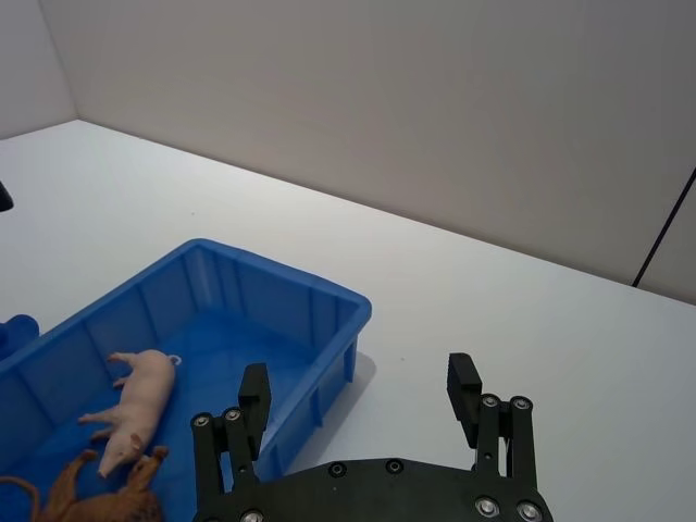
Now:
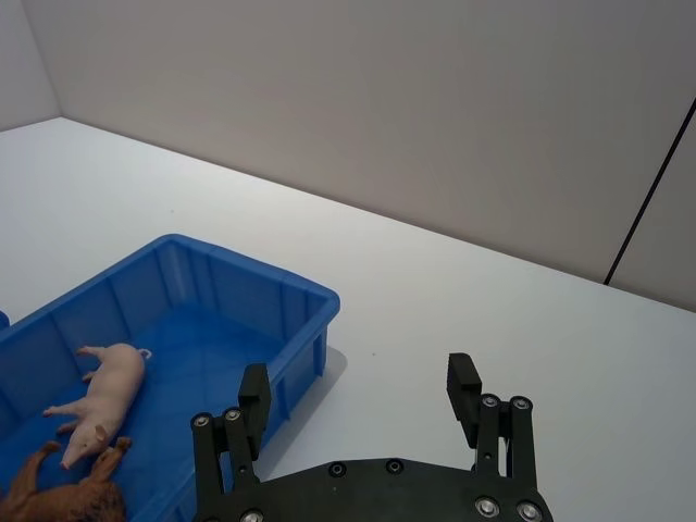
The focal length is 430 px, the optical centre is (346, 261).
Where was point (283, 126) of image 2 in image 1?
[302, 127]
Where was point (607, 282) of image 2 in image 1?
[635, 284]
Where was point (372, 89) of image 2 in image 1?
[394, 90]
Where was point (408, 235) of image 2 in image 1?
[430, 237]
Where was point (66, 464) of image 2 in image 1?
[104, 473]
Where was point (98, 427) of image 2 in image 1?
[133, 436]
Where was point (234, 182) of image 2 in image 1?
[252, 183]
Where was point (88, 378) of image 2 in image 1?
[120, 385]
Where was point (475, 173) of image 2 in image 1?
[500, 174]
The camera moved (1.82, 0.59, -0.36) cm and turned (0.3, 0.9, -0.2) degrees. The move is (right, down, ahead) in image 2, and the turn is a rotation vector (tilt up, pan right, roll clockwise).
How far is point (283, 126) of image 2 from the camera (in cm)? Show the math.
In image 1: (302, 127)
Lens distortion: small
Corrected for the turn = (302, 127) rotated by (-0.3, -0.9, 0.2) degrees = (296, 129)
Disparity in x = 296 - 283 = 13 px
Pixels from centre = 296 - 346 = -50 px
Depth = (focal length * move right - pixels from centre * move ahead) / disparity = (430 * 1.82 - (-50) * (-0.36)) / 13 = (782.6 - 18) / 13 = 764.6 / 13 = 58.8 cm
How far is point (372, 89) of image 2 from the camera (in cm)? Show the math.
In image 1: (394, 90)
Lens distortion: small
Corrected for the turn = (394, 90) rotated by (-0.3, -0.9, 0.2) degrees = (388, 93)
Disparity in x = 388 - 372 = 16 px
Pixels from centre = 388 - 346 = 42 px
Depth = (focal length * move right - pixels from centre * move ahead) / disparity = (430 * 1.82 - 42 * (-0.36)) / 16 = (782.6 - (-15.12)) / 16 = 797.72 / 16 = 49.9 cm
